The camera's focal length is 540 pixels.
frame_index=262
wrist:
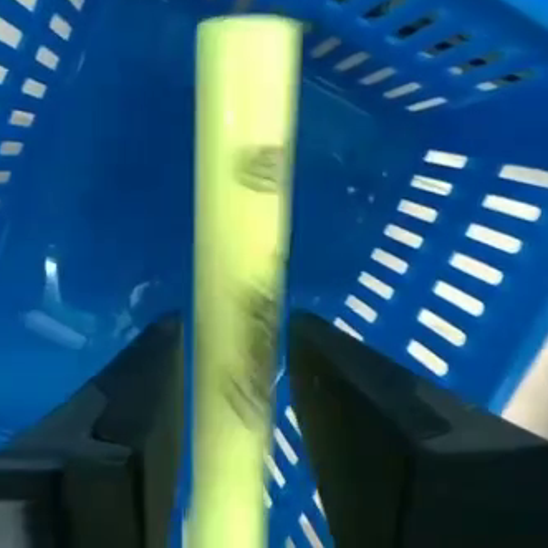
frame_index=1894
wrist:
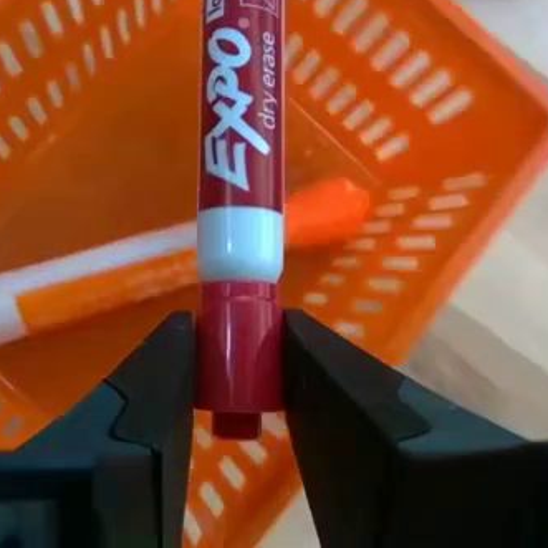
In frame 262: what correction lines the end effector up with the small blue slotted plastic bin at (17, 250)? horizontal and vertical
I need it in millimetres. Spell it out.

Left fifty-seven millimetres, then up four millimetres.

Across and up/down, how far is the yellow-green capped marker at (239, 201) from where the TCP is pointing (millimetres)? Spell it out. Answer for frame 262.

Left three millimetres, then up thirty millimetres.

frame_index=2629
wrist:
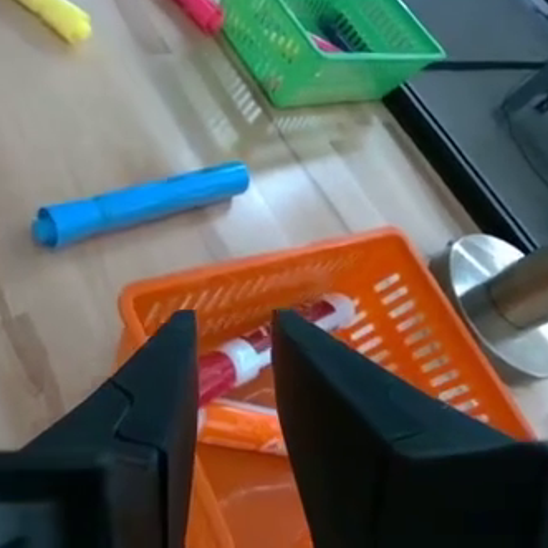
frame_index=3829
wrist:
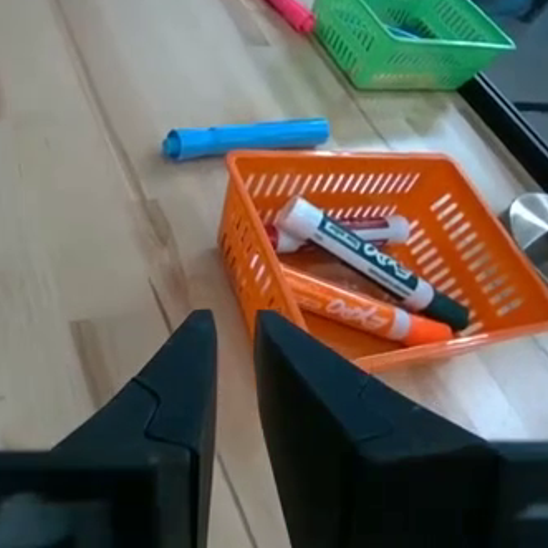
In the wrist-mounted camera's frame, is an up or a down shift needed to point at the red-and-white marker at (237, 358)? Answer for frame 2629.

Down.

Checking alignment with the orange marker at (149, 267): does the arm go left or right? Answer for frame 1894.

Left.

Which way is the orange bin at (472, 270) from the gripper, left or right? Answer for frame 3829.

Right.

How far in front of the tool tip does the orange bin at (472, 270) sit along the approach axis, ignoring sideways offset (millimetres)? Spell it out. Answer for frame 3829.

One hundred seventy-five millimetres.

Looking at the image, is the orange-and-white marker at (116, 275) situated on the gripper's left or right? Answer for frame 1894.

Left.

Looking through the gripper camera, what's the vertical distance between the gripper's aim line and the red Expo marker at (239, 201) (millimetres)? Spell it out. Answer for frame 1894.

Up twenty-seven millimetres.

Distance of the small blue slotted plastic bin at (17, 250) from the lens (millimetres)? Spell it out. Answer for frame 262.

One hundred forty-three millimetres.

